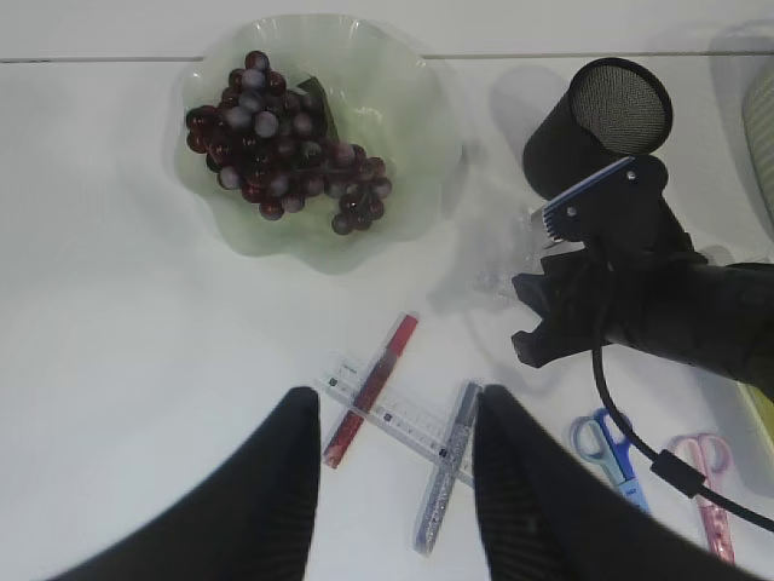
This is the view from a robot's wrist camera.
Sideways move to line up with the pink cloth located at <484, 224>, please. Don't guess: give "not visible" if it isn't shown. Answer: not visible
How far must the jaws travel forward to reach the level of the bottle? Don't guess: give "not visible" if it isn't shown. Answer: not visible
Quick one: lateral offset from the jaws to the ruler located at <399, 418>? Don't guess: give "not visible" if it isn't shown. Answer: Right 5 millimetres
